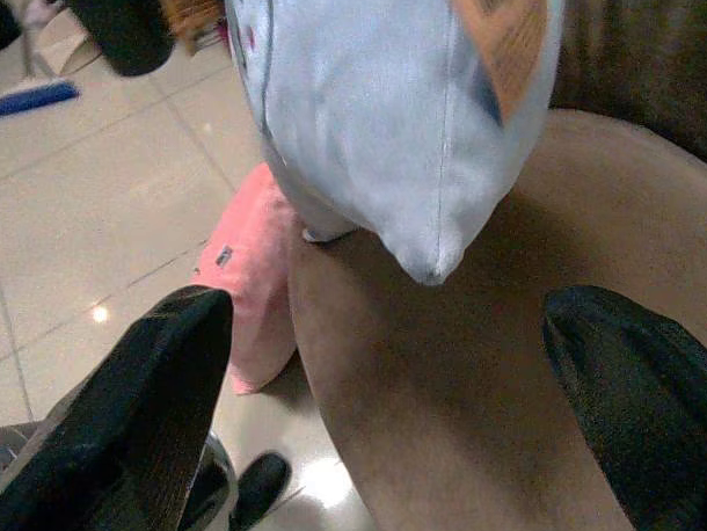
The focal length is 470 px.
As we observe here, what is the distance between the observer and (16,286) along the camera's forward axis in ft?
3.477

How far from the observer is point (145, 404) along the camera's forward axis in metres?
0.063

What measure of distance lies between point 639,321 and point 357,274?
411 mm

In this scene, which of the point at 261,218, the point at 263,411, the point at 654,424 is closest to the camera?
the point at 654,424

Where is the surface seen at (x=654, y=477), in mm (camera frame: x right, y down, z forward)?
(45, 32, 71)

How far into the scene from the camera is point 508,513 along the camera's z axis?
350 millimetres

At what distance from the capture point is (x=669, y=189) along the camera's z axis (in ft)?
1.638

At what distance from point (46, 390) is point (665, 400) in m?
1.075

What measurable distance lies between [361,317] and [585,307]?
1.229 ft

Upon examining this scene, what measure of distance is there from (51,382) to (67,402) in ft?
3.389

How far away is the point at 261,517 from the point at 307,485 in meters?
0.085

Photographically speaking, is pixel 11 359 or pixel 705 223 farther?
pixel 11 359

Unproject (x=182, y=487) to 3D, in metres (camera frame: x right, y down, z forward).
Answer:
(-0.028, 0.036, 0.076)

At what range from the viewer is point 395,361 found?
0.426 m

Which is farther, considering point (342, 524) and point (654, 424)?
point (342, 524)

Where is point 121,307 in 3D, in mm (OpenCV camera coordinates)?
(-492, 89, 984)

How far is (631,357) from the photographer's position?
0.075 metres

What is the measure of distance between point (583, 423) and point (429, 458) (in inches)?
12.47

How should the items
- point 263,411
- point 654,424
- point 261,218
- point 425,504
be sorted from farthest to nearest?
point 263,411 > point 261,218 > point 425,504 > point 654,424

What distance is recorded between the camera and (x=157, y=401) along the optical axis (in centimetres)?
6.6

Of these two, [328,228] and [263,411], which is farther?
[263,411]

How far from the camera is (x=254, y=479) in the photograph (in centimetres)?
73.5

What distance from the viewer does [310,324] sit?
485 millimetres
